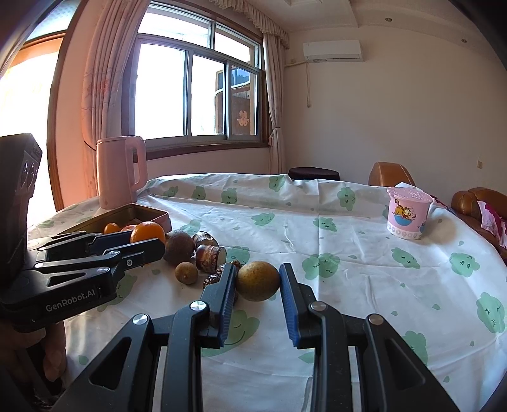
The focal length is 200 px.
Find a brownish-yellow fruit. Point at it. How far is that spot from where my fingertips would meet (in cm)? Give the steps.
Where the fingertips would meet: at (257, 271), depth ≈ 12.9 cm
Brownish-yellow fruit: at (257, 280), depth ≈ 10.5 cm
Forward = object depth - fingertip depth = 10.5 - 12.9 = -2.4 cm
Right of the fingertips ≈ 0.0 cm
Down from the fingertips ≈ -0.2 cm
Straight-line distance = √(forward² + right² + down²) = √((-2.4)² + 0.0² + (-0.2)²) = 2.4 cm
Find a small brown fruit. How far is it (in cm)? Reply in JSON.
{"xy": [186, 273], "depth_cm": 20.1}
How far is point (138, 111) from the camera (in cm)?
108.2
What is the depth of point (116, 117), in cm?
87.3
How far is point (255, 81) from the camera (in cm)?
202.8
